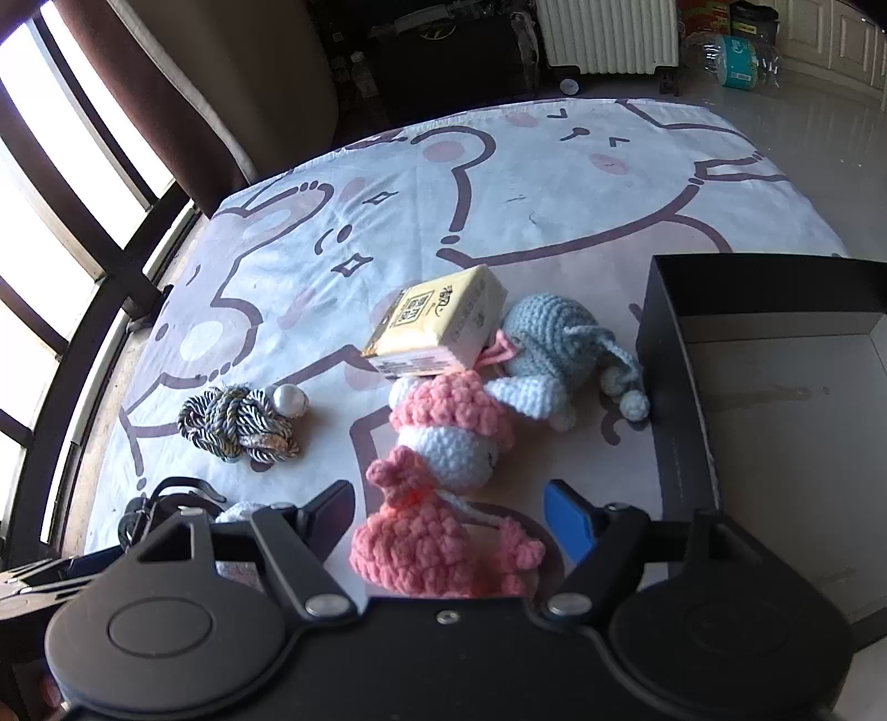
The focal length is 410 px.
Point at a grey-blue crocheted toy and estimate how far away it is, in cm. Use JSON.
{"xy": [555, 336], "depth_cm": 17.5}
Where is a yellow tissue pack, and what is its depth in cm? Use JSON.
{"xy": [438, 324], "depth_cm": 19.1}
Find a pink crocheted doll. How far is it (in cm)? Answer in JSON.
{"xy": [450, 421], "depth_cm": 16.9}
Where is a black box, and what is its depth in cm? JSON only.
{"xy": [762, 354], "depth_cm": 18.8}
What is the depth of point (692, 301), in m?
0.18
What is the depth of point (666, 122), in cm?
34.6
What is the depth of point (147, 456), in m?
0.28
